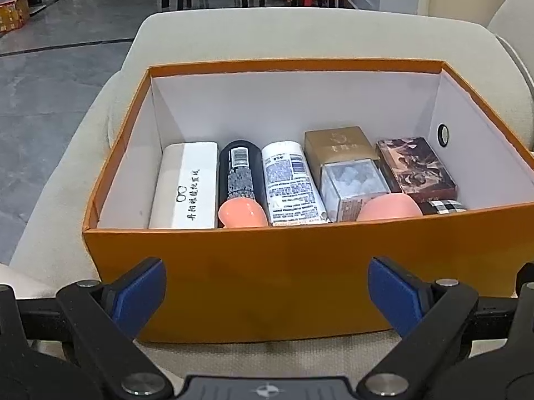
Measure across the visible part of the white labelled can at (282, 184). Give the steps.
Actual size ≈ 4.6 cm
Edges: (265, 186), (313, 181)
Size in the image = √((313 − 265)² + (186 − 181)²) = 48 px
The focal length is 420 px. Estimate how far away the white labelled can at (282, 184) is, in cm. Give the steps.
Distance from the camera = focal length × actual size ÷ size in the image = 420 × 4.6 ÷ 48 = 40.2 cm
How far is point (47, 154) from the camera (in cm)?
131.3
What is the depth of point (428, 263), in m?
0.24
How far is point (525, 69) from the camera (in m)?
0.56
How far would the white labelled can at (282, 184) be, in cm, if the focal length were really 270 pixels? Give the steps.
Distance from the camera = focal length × actual size ÷ size in the image = 270 × 4.6 ÷ 48 = 25.9 cm
